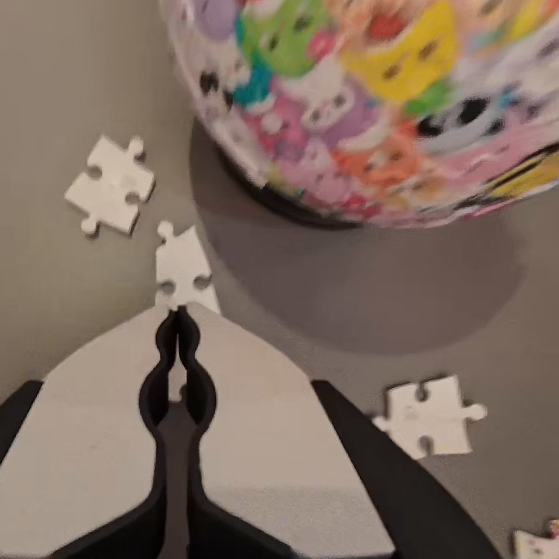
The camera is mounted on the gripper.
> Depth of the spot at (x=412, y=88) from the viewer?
8.9 cm
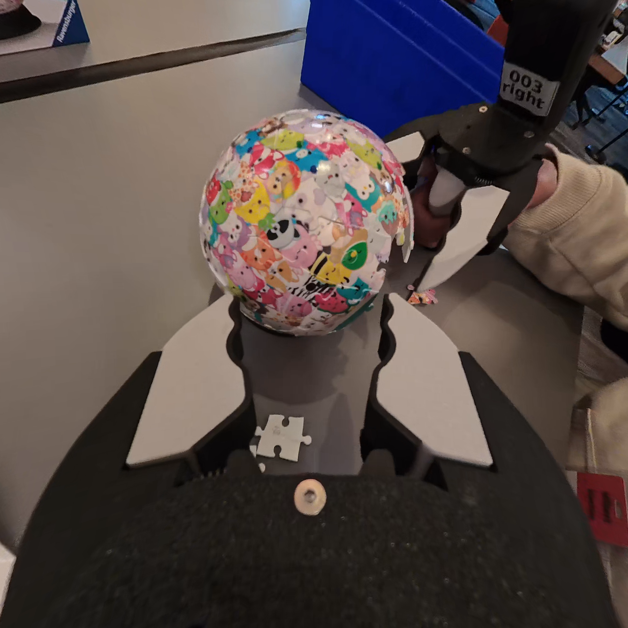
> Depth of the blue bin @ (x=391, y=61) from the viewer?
29.4 cm
